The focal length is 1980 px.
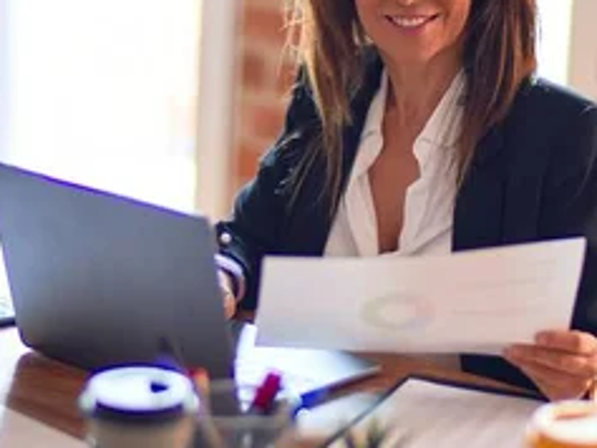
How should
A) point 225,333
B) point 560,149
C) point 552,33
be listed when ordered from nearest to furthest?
point 225,333 < point 560,149 < point 552,33

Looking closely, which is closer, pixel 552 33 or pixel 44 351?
pixel 44 351

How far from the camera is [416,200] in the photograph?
232 cm

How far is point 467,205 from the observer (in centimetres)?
226

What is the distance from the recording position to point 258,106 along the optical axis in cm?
365

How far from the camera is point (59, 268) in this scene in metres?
1.99

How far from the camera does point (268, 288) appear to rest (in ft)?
6.27

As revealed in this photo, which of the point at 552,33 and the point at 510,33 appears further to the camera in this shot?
the point at 552,33

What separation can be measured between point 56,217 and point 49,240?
1.5 inches

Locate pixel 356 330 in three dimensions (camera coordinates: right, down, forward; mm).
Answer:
(57, 105, 1954)

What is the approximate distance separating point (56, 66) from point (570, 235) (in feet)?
6.53

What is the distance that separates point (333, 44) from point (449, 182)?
28 centimetres

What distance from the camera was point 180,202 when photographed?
155 inches

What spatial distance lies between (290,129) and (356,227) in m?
0.19

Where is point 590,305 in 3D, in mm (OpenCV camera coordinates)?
(310, 87, 2109)

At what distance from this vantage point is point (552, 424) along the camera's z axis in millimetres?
1568

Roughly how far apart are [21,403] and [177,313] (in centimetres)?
20

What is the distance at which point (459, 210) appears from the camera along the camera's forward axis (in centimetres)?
226

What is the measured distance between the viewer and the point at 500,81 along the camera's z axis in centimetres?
229

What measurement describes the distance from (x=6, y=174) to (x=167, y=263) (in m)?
0.24

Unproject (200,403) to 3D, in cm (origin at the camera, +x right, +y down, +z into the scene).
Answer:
(-8, 15, 162)

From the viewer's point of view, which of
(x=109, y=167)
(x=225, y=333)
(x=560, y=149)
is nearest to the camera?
(x=225, y=333)

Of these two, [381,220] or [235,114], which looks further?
[235,114]
